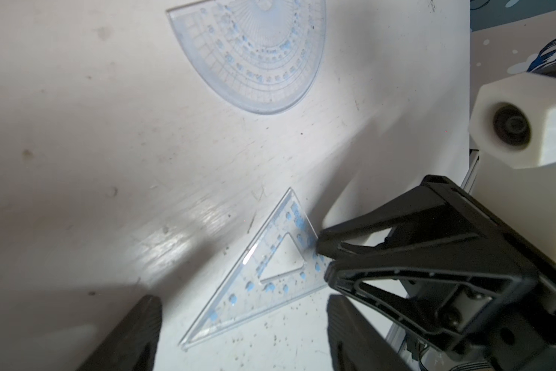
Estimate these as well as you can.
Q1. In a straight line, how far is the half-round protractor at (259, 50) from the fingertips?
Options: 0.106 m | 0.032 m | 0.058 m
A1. 0.106 m

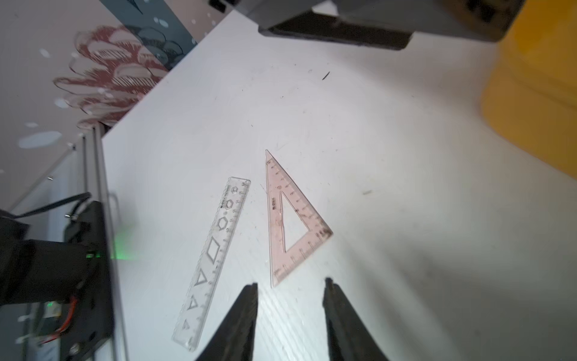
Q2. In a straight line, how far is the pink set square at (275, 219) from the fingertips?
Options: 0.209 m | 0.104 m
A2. 0.104 m

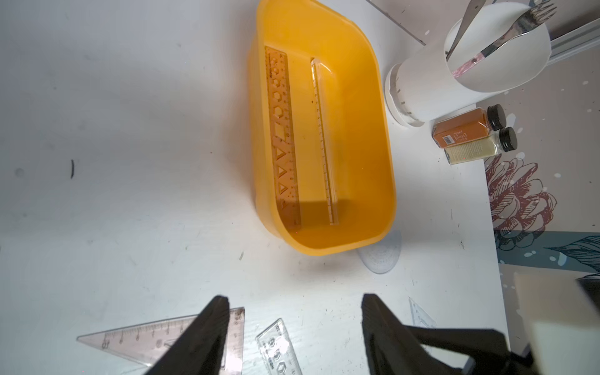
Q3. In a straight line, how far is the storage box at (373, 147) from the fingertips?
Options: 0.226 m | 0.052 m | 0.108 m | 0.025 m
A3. 0.226 m

